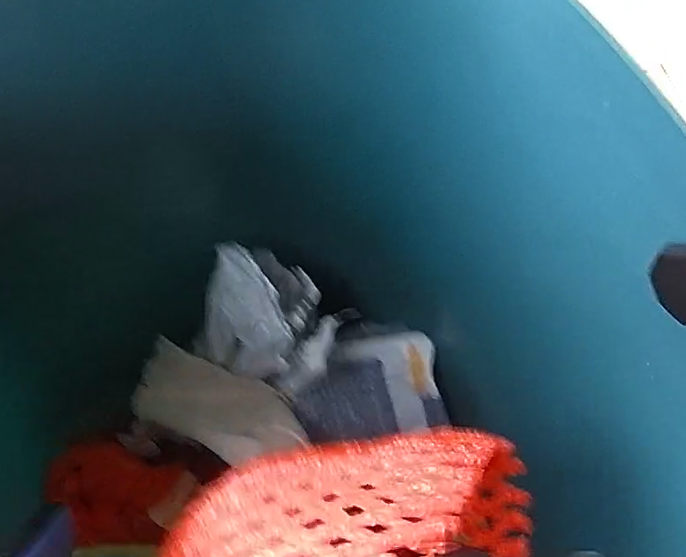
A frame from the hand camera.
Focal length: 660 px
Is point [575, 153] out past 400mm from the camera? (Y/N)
N
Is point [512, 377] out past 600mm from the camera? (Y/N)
N
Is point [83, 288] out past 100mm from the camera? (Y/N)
Y
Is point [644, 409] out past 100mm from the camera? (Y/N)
Y
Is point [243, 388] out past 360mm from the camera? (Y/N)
N
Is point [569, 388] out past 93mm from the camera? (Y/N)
Y
